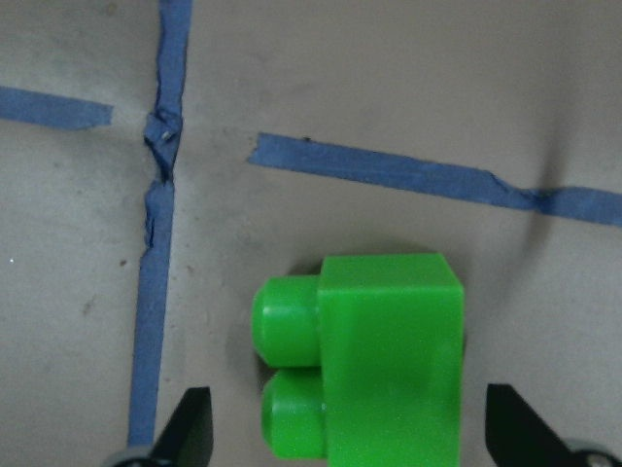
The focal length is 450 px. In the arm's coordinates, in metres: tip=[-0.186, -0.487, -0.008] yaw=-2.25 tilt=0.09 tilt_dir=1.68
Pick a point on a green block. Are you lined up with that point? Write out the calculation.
Green block: pixel (363, 335)
Going straight down, the gripper lands at: (346, 396)
Gap right in the picture: about 0.005 m
Gap up in the picture: about 0.038 m
Picture right, in the arm's axes = (cos(yaw), sin(yaw)) = (cos(-2.25), sin(-2.25)) = (-0.628, -0.778)
Picture up, in the arm's axes = (-sin(yaw), cos(yaw)) = (0.778, -0.628)
Move = gap right * picture right + gap up * picture up = 0.005 * (-0.628, -0.778) + 0.038 * (0.778, -0.628) = (0.026, -0.028) m
Target = tip + move = (-0.186, -0.487) + (0.026, -0.028) = (-0.160, -0.515) m
Distance to move = sqrt(0.026^2 + (-0.028)^2) = 0.038 m
Lined up (within 0.02 m)? 0.038 >= 0.02, so no
